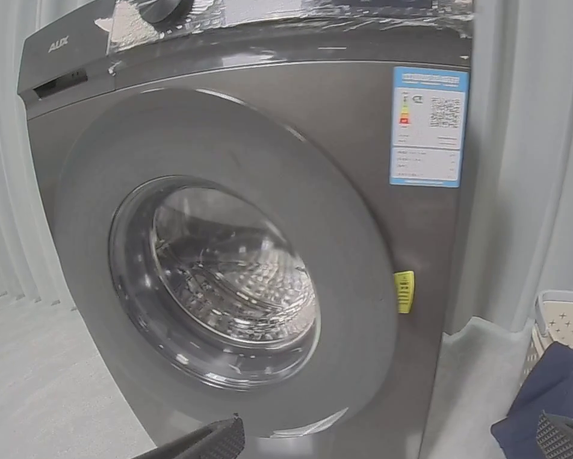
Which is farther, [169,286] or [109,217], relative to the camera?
[169,286]

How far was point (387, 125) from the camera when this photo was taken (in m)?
0.27

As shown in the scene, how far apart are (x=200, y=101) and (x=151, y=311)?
1.105ft

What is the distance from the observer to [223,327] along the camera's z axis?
1.702 feet

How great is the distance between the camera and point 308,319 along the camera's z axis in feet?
1.23

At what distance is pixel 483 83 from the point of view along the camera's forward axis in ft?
2.05

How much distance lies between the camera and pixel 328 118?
286 mm

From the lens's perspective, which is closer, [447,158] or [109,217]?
[447,158]

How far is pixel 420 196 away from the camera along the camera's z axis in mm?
283

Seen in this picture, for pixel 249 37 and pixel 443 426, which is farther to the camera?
pixel 443 426

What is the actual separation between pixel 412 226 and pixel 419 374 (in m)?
0.21

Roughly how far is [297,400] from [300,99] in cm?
35.8

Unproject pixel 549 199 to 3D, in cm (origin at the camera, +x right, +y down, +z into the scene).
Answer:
(69.8, -10.2, 65.3)

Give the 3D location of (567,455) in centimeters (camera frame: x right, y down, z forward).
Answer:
(7.6, 6.5, 5.1)

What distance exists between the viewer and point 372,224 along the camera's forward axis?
0.27 metres

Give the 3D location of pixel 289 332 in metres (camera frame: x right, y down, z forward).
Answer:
(0.000, 0.140, 0.424)

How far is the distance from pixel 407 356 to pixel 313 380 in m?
0.12

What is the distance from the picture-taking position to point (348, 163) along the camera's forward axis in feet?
0.97

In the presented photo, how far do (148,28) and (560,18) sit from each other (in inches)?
35.34

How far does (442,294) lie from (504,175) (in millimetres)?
672

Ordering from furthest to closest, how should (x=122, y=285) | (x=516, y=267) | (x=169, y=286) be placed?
(x=516, y=267) → (x=169, y=286) → (x=122, y=285)

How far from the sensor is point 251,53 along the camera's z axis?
0.931 feet

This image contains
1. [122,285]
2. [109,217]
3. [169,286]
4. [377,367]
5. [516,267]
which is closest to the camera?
[377,367]
